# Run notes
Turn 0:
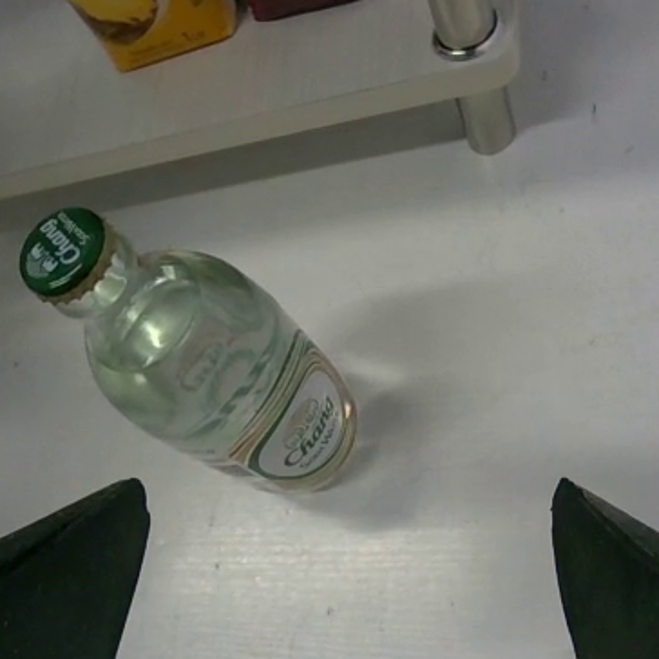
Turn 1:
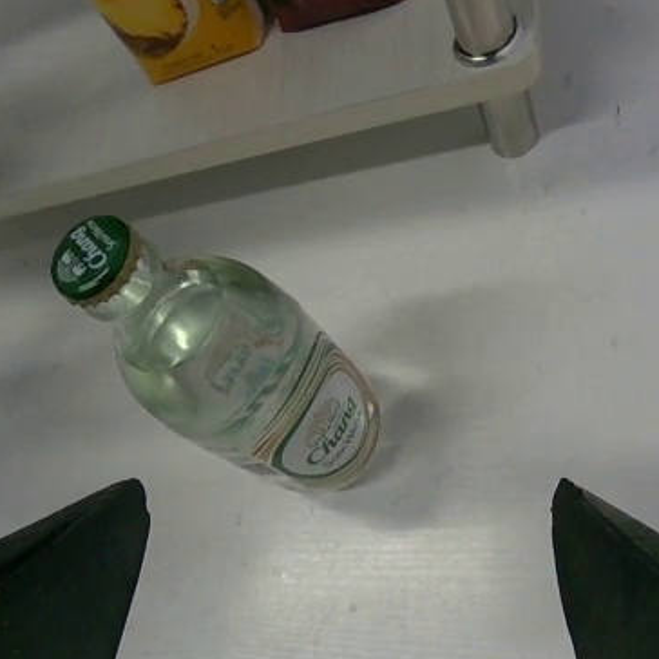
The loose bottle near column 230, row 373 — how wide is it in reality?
around 6.0 centimetres
